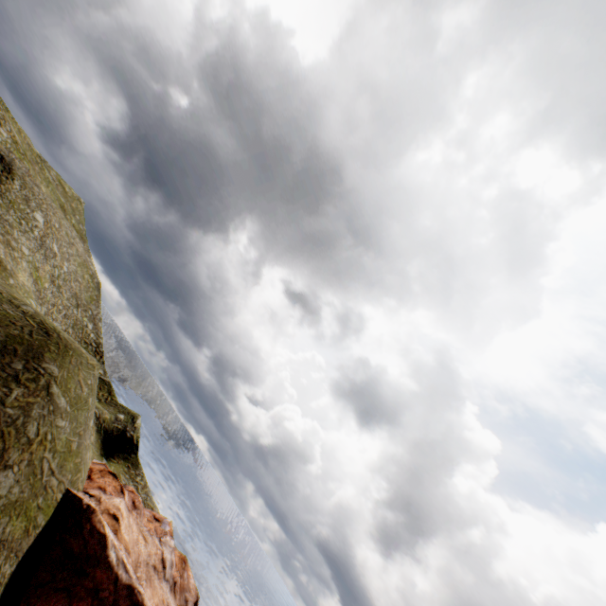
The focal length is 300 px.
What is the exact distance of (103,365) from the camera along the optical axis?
48125mm

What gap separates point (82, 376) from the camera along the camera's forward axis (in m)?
24.2

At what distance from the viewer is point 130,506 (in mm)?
26953

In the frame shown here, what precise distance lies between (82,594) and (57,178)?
7705 cm

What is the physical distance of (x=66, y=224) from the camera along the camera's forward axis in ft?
182

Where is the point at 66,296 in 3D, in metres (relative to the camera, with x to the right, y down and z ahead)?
(-35.06, -0.91, 44.97)

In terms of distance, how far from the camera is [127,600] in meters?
19.3

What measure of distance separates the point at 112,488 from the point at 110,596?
27.3 feet

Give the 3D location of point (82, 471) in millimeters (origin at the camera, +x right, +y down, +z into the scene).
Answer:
(-16983, 12966, 23375)

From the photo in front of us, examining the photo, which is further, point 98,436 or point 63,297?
point 63,297

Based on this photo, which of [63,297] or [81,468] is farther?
[63,297]

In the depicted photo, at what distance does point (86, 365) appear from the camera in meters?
24.9

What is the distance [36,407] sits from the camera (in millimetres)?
19062

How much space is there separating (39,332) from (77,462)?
9982 mm

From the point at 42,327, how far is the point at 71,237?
1564 inches

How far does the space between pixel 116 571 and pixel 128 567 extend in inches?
35.2

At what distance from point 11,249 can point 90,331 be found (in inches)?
778

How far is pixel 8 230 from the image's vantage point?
34.0 m

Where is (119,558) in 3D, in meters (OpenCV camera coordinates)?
(-12.51, 17.42, 20.69)

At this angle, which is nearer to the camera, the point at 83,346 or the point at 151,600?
the point at 151,600

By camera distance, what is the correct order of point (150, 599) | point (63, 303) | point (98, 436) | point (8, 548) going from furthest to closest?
1. point (63, 303)
2. point (98, 436)
3. point (150, 599)
4. point (8, 548)

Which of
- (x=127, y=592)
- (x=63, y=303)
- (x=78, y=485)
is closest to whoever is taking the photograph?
(x=127, y=592)

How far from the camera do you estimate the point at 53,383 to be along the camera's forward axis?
20.9m
